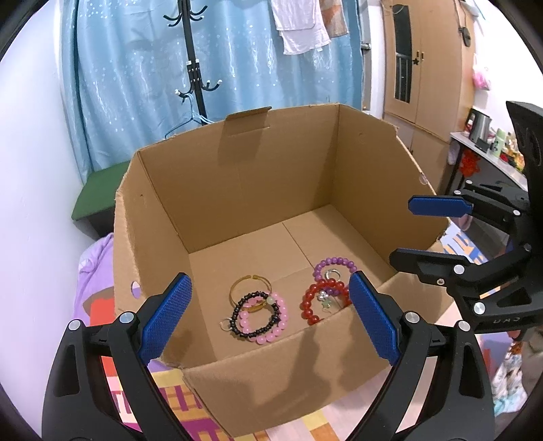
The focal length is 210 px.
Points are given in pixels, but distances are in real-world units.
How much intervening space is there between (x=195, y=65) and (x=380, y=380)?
1060mm

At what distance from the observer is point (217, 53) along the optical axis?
31.45 inches

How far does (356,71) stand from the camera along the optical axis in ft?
3.66

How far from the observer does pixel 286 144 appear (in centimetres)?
29.9

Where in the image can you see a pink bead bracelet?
(272,334)

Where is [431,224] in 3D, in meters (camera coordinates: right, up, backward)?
(0.201, -0.004, -0.201)

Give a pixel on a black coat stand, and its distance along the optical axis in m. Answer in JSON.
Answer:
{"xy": [193, 68], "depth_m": 0.653}

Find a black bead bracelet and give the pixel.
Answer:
[253,324]

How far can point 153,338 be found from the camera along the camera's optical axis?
6.3 centimetres

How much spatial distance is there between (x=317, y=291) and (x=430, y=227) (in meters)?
0.18

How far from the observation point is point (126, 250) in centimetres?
14.4

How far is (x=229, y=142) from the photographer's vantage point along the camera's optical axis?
0.27 m

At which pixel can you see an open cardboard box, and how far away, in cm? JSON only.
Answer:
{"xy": [244, 190], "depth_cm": 32.3}

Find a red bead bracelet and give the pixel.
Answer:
(309, 305)

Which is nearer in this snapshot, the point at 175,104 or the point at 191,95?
the point at 191,95

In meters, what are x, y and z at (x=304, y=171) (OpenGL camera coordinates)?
(0.062, 0.084, -0.345)

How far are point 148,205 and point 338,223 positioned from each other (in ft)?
1.06

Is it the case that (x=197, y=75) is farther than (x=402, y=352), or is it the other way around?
(x=197, y=75)

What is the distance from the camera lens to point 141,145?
944mm

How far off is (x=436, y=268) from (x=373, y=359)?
4.64 inches

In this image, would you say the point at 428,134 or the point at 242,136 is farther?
the point at 428,134

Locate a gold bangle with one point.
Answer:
[238,288]

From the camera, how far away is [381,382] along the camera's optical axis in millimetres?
181
